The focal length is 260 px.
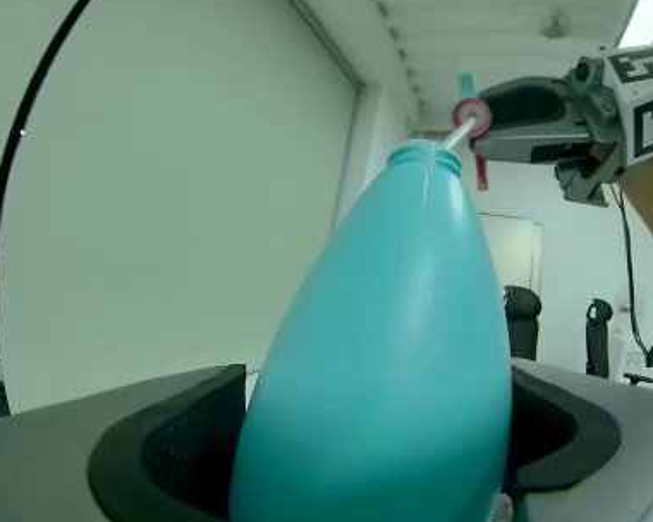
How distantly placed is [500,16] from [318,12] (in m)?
1.217

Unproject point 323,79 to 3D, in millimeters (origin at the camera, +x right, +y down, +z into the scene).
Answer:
(-45, -1203, 1497)

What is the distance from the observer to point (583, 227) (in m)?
1.678

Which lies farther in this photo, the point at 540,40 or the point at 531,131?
the point at 540,40

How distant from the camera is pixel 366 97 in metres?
1.852

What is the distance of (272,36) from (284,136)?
21.59 inches

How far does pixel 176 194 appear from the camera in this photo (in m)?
0.938

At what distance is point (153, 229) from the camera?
2.941 ft

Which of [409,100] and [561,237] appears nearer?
[561,237]

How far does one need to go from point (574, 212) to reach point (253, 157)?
8.782 ft

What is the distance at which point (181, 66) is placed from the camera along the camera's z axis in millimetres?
795

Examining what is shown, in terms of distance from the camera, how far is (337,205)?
1910 millimetres

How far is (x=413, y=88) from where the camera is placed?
2141 millimetres

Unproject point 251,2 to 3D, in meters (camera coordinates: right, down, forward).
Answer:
(-0.411, -1.240, 0.910)

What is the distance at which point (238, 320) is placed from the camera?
1.320 m

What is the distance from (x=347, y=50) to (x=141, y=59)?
1375 mm

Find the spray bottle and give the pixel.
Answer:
[378, 382]

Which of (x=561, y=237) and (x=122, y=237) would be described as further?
(x=561, y=237)
